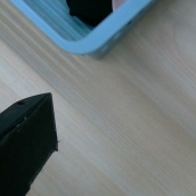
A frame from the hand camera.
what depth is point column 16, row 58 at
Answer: 254 millimetres
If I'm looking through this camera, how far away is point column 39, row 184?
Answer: 247 millimetres
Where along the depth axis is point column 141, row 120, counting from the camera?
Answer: 232 millimetres
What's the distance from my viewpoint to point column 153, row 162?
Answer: 229 millimetres
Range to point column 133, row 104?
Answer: 233 millimetres
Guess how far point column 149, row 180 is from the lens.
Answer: 229 millimetres
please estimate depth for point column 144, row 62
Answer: 233 millimetres
